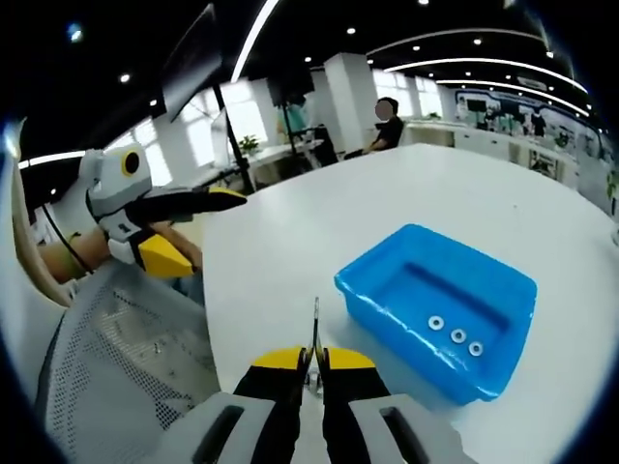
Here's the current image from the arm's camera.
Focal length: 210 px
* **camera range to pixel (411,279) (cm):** 21.8
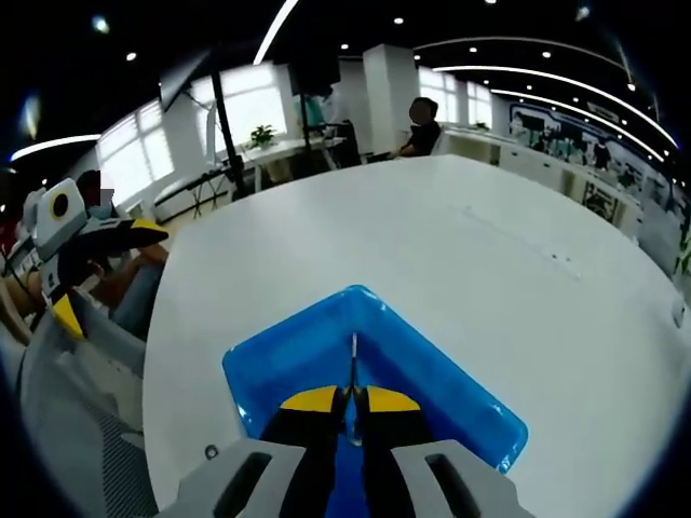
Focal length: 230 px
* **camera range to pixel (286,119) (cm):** 330.5
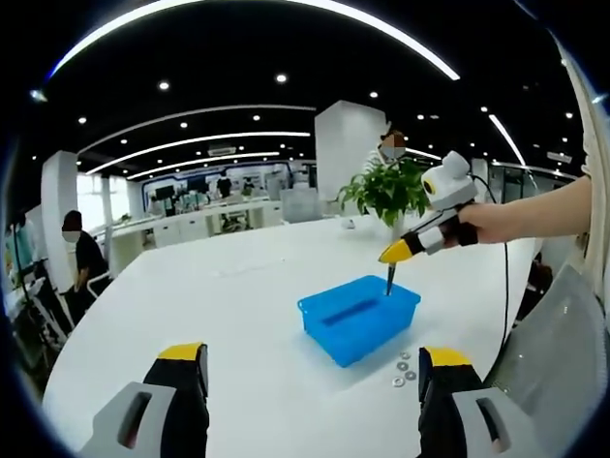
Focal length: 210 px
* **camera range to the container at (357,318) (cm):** 32.7
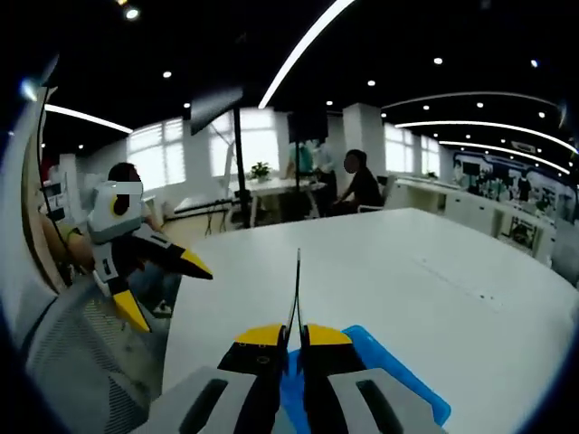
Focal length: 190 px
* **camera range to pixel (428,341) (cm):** 20.2
